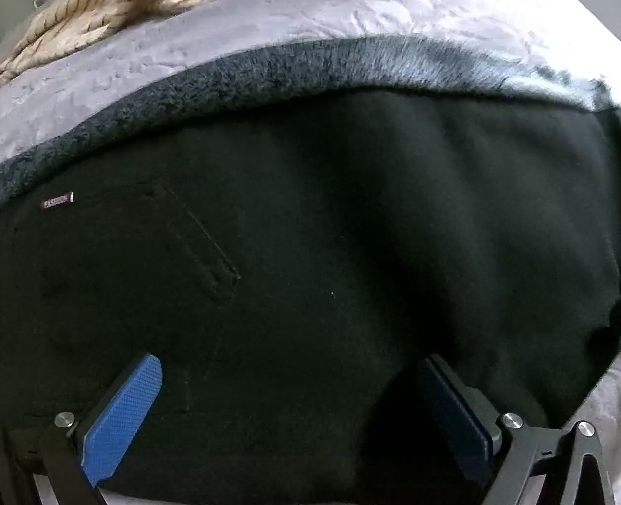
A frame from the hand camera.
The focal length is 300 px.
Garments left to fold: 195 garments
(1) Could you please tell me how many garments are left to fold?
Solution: There are 195 garments left to fold.
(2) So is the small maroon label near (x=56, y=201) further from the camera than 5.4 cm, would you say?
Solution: yep
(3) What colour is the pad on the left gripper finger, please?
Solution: Blue
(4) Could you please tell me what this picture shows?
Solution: A robot gripper's two fingers are held over a piece of black fabric with a fuzzy grey edge, lying on a pale, wrinkled surface.
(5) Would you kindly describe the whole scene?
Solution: A large piece of black fabric, with stitching, a small tag and a plush grey strip along its upper edge, fills most of the view. It lies on a pale, crinkled covering, and a thick beige rope is visible at the top left. Two gripper fingers reach in from the bottom of the picture.
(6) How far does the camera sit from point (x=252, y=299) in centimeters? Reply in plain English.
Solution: The camera is separated from point (x=252, y=299) by 10.1 cm.
